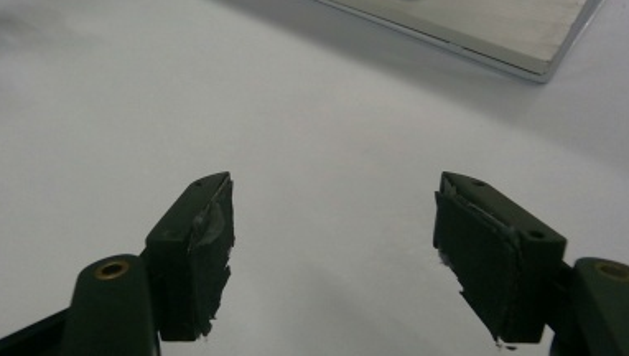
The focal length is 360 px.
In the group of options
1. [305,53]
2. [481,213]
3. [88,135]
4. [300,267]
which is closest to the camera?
[481,213]

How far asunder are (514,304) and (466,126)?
161 millimetres

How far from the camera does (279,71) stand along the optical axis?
25.3cm

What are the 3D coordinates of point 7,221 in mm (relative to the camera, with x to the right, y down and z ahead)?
(-174, 25, 196)

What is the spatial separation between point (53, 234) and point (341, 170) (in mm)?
161

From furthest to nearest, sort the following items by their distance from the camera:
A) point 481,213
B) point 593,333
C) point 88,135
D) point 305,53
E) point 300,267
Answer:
1. point 305,53
2. point 88,135
3. point 300,267
4. point 481,213
5. point 593,333

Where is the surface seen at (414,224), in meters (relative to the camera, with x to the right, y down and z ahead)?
(0.050, 0.023, 0.180)

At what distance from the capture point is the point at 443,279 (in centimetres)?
16.4

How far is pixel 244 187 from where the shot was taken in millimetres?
200

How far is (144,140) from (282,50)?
0.390 ft

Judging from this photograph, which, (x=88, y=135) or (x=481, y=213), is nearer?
(x=481, y=213)

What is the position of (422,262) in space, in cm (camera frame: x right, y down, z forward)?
(5.0, 4.0, 16.9)

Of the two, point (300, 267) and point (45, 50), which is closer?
point (300, 267)

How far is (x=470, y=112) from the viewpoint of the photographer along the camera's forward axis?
0.218 meters

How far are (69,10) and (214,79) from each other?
0.188m

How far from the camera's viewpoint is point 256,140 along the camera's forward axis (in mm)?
219

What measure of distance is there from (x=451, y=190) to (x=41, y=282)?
7.78 inches

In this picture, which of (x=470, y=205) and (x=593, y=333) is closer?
(x=593, y=333)

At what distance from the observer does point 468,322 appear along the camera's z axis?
0.153 metres

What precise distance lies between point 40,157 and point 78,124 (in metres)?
0.031

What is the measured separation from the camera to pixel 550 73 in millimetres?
220

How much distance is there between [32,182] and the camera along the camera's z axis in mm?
211

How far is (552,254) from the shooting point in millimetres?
68
